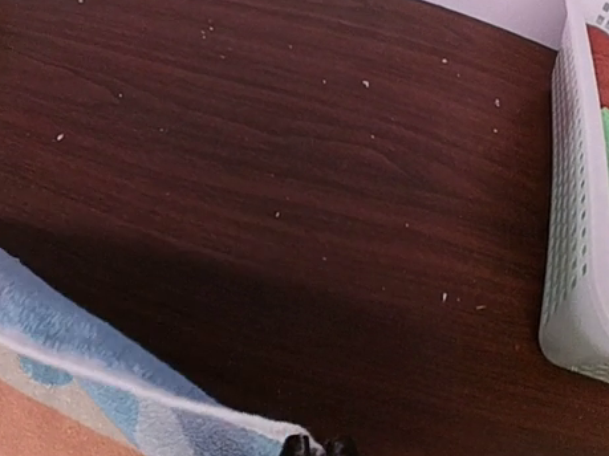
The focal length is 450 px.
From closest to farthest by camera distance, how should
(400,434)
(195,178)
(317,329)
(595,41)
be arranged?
(400,434)
(317,329)
(195,178)
(595,41)

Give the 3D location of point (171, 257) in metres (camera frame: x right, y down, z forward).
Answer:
(-0.072, 0.016, 0.237)

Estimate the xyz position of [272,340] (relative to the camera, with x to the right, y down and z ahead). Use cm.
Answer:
(-1.6, 5.6, 22.2)

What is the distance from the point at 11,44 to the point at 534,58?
1.608 ft

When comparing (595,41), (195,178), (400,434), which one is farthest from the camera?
(595,41)

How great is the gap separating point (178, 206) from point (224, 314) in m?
0.071

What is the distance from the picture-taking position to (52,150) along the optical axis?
26.4cm

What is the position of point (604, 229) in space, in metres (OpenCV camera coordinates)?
(0.119, 0.002, 0.151)

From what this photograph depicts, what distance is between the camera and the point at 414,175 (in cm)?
28.6

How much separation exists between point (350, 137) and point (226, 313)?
0.144 meters

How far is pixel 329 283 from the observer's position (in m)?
0.242

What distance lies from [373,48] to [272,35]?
84 mm

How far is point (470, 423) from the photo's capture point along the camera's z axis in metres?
0.209

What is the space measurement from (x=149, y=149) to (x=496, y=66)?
0.994 ft

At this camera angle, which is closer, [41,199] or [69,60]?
[41,199]

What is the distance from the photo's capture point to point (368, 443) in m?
0.200

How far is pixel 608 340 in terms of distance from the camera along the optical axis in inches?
5.70

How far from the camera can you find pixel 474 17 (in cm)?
40.3

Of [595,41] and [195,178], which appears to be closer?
[195,178]

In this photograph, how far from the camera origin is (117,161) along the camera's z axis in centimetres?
26.5

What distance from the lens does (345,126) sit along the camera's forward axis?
300 mm

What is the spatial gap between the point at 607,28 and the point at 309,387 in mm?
386
